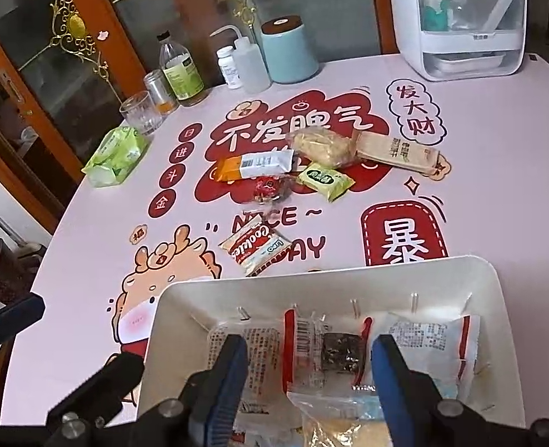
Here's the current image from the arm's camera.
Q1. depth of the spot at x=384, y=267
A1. 10.5 in

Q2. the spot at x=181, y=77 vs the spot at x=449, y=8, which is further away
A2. The spot at x=181, y=77

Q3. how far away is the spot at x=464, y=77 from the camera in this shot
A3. 21.4 in

